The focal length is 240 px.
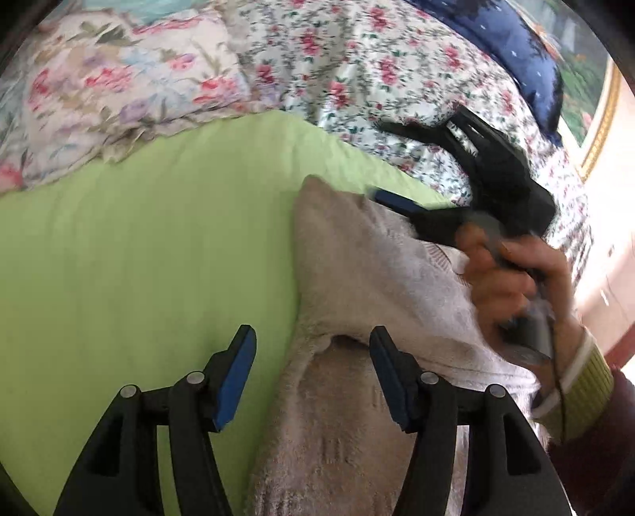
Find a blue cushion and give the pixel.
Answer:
(528, 60)

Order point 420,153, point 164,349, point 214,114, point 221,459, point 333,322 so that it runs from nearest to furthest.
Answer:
point 221,459 < point 164,349 < point 333,322 < point 214,114 < point 420,153

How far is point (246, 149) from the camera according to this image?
0.265 meters

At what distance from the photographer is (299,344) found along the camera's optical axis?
150 mm

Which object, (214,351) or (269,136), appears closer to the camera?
(214,351)

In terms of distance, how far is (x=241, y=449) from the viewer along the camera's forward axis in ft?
0.324

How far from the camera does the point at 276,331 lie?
15.5 centimetres

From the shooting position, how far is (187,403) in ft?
0.199

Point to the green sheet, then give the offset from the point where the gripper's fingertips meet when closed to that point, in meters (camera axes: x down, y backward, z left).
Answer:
(139, 254), offset (-0.043, -0.012, 0.124)

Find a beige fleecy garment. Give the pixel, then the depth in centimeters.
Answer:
[357,286], 18.8 centimeters

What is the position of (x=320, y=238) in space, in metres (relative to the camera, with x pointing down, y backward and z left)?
(-0.024, -0.210, -0.006)

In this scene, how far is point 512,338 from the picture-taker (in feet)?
0.335

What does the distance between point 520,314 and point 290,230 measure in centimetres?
19.1

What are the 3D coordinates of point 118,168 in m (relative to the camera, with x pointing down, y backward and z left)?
(-0.100, -0.176, 0.200)

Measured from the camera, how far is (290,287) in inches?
7.20

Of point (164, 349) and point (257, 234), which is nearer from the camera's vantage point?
point (164, 349)

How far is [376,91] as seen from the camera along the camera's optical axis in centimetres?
32.5

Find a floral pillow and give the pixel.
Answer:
(119, 87)

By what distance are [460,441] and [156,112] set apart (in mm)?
411

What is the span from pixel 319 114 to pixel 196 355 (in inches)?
16.68

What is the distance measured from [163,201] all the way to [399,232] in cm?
24.7
